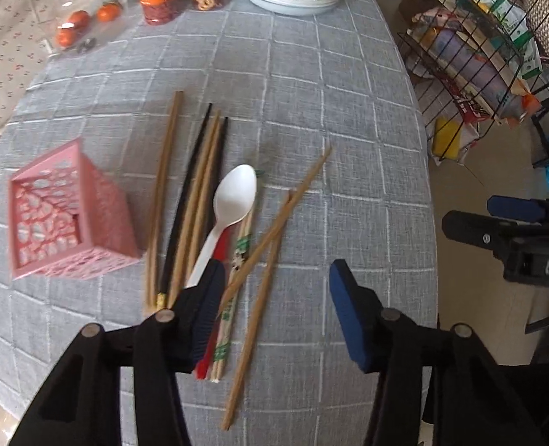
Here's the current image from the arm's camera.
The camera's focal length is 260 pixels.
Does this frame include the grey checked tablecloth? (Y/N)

Y

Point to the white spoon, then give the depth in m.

(230, 205), 0.223 m

